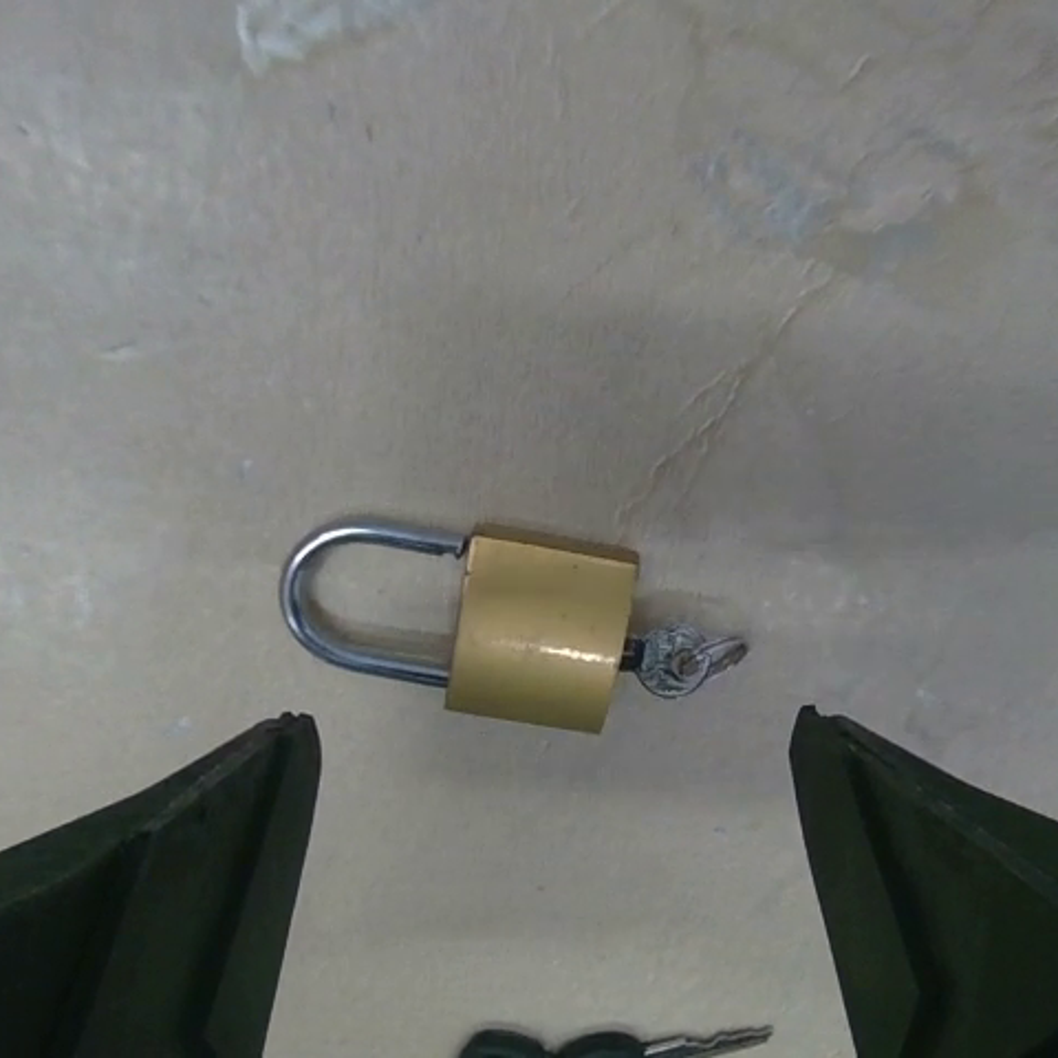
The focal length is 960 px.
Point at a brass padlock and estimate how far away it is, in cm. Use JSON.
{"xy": [543, 651], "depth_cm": 17.5}
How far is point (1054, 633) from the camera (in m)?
0.197
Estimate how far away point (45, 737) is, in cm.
19.4
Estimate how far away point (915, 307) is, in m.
0.170
